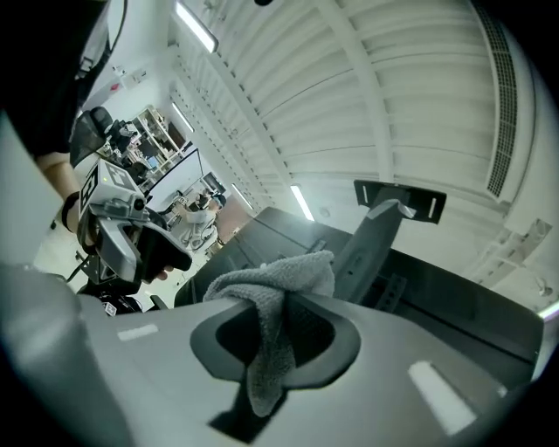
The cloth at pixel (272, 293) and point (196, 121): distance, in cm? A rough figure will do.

That's roughly 555cm.

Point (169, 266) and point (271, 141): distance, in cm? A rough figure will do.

That's roughly 240cm.

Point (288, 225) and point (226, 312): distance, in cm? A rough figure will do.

That's roughly 48cm.

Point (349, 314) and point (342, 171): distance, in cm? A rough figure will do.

That's roughly 186cm.

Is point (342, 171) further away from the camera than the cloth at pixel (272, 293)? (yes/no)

yes

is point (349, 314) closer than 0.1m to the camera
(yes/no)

yes

